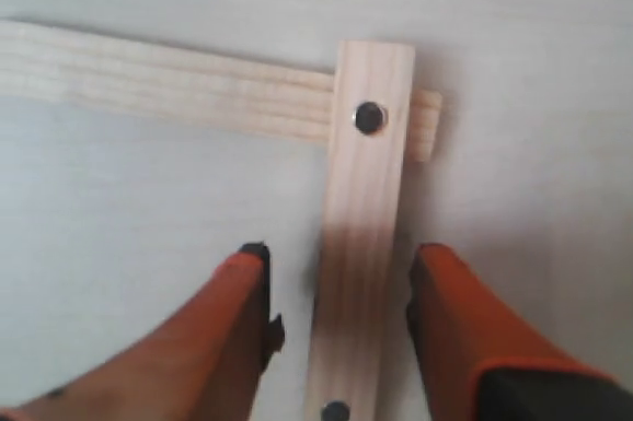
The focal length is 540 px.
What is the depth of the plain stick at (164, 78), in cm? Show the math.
Physical size: about 1.6 cm
Edges: (158, 117), (169, 47)
Size in pixels = sqrt((169 - 158)^2 + (117 - 47)^2) = 71 px
Depth = focal length * physical size / size in pixels = 540 * 1.6 / 71 = 12.2 cm
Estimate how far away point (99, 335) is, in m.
0.133
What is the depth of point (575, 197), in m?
0.140
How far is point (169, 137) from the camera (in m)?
0.130
